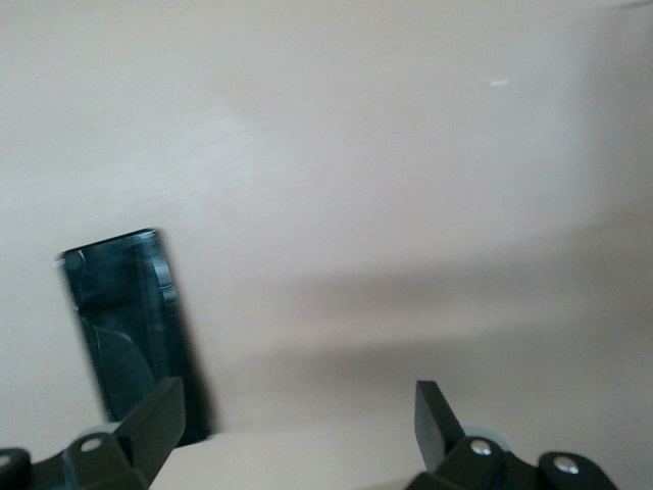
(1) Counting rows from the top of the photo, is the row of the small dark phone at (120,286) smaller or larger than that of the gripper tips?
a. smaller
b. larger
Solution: a
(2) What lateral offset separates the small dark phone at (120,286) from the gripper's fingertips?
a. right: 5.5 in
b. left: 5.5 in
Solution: b
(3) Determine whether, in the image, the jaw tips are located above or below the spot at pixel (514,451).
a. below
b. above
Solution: b
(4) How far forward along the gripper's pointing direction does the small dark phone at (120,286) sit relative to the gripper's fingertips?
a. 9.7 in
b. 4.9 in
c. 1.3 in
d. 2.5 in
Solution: b
